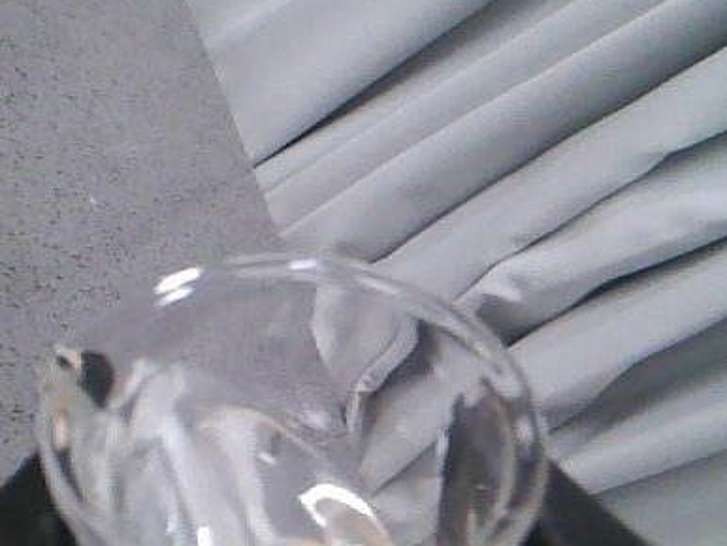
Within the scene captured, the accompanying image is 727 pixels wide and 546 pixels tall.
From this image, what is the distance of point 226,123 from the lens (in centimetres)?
65.8

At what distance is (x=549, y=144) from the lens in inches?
23.00

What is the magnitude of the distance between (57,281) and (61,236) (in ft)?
0.092

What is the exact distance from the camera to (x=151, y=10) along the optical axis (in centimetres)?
63.4

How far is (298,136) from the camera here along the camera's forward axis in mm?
670

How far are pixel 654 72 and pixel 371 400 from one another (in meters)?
0.484

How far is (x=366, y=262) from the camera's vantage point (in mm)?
640

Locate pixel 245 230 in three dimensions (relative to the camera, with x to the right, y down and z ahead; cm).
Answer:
(-7.9, -2.8, 61.3)

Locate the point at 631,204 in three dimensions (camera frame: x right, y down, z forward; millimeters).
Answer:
(151, -39, 534)

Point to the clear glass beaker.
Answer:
[287,437]

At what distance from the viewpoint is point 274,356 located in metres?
0.114

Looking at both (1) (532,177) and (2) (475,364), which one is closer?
(2) (475,364)

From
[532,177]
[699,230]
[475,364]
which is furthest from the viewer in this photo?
[532,177]

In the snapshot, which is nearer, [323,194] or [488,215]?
[488,215]

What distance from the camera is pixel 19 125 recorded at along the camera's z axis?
451mm

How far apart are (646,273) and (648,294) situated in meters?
0.016

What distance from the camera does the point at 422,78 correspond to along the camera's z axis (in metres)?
0.630

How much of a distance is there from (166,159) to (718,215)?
31.9cm
